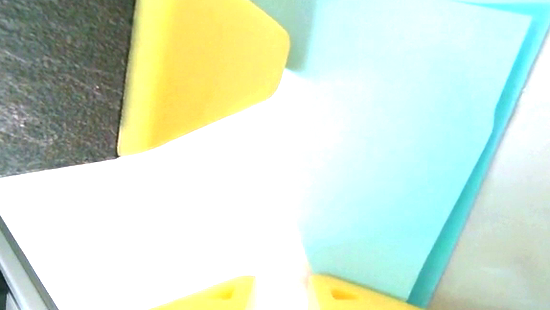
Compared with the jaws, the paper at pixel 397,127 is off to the right.
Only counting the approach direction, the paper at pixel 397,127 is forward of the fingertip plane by 0.7 cm.
